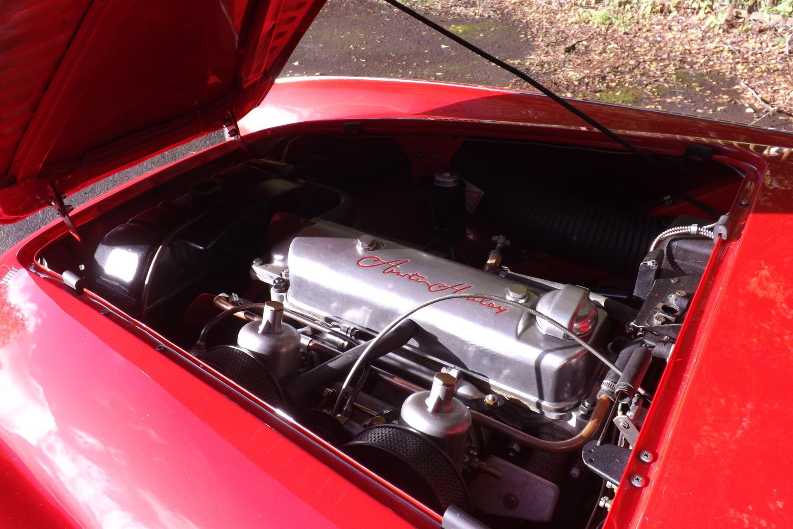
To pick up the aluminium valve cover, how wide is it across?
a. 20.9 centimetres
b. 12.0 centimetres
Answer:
b. 12.0 centimetres
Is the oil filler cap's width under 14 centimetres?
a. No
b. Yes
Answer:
b. Yes
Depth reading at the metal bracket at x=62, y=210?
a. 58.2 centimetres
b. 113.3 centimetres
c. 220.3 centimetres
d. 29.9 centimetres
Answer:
b. 113.3 centimetres
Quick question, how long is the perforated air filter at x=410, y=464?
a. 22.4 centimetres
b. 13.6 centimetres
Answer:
b. 13.6 centimetres
